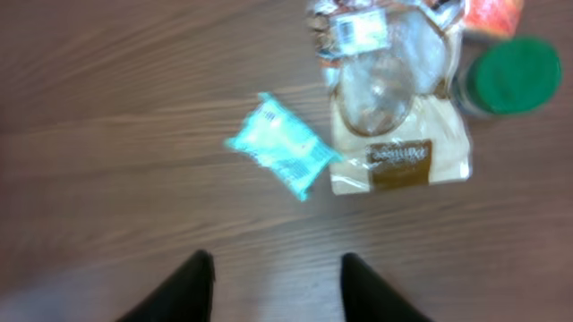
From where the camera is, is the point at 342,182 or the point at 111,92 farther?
the point at 111,92

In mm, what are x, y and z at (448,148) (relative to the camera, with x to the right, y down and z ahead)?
(179, -12, 315)

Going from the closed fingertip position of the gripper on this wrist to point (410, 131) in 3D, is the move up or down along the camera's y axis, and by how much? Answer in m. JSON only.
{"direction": "up", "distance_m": 0.065}

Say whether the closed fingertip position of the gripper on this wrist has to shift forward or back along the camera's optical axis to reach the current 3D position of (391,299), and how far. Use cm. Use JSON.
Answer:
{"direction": "back", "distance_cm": 3.2}

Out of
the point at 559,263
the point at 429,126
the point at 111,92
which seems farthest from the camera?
the point at 111,92

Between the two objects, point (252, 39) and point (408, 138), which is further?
point (252, 39)

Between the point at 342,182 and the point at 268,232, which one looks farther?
the point at 268,232

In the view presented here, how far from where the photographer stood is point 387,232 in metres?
0.357

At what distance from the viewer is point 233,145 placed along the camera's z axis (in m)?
0.380

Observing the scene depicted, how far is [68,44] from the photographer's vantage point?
0.409 metres

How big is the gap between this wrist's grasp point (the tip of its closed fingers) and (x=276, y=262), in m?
0.310

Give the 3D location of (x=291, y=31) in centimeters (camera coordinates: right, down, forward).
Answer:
(0.9, -15.6, 35.4)

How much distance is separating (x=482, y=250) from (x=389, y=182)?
0.455ft

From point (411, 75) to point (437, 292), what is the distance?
263 mm

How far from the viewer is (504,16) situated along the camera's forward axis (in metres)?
0.283

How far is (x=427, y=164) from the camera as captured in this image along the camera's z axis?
12.72 inches

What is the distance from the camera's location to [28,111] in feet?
1.416

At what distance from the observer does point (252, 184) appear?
38.2 cm

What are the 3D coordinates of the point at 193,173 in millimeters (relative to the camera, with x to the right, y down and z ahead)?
(-123, 20, 395)

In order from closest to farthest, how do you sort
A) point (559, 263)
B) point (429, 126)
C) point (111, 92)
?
point (429, 126) → point (559, 263) → point (111, 92)

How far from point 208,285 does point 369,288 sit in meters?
0.047

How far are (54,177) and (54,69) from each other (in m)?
0.160

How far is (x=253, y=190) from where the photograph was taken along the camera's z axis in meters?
0.383

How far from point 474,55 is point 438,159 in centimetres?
12.3

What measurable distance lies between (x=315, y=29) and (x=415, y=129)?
6.12 inches

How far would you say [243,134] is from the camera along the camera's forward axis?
35.8 cm

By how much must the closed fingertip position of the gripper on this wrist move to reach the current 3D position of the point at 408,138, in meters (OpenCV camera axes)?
(0.134, -0.058, 0.217)
